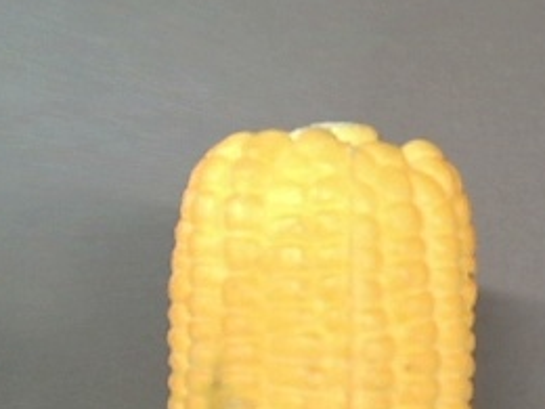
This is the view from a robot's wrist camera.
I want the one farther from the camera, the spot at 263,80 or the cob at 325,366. the spot at 263,80
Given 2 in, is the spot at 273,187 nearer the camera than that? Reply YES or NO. NO
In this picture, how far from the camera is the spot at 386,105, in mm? 227 mm
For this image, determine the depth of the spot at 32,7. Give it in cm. 24 cm
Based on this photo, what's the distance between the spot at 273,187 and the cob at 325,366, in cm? 3 cm
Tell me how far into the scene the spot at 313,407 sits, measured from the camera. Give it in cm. 12 cm
